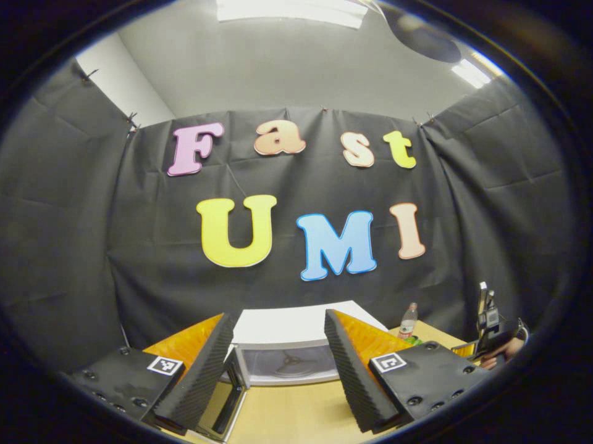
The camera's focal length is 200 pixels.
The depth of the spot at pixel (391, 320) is 796 millimetres.
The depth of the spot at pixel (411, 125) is 1070 millimetres.
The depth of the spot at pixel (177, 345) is 81 millimetres.
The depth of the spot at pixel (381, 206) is 919 millimetres.
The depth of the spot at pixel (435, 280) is 847 millimetres.
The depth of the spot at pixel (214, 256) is 743 millimetres.
